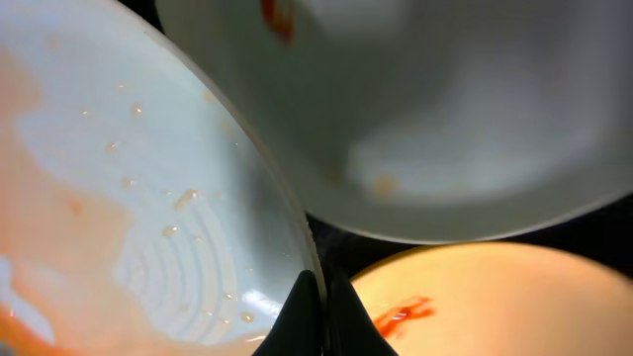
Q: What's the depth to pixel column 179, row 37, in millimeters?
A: 114 millimeters
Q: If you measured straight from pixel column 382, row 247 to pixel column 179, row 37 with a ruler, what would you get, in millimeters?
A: 120 millimeters
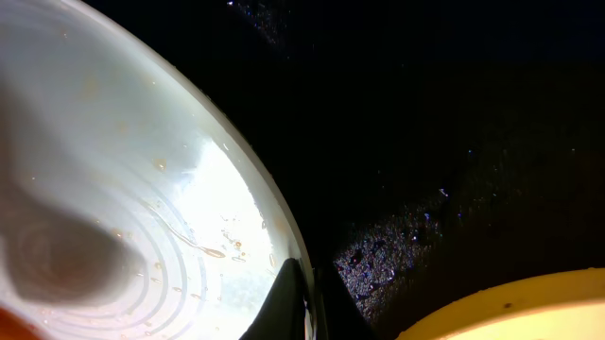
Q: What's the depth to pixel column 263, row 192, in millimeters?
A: 85 millimeters
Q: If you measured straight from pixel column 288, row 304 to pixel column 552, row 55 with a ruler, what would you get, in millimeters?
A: 80 millimeters
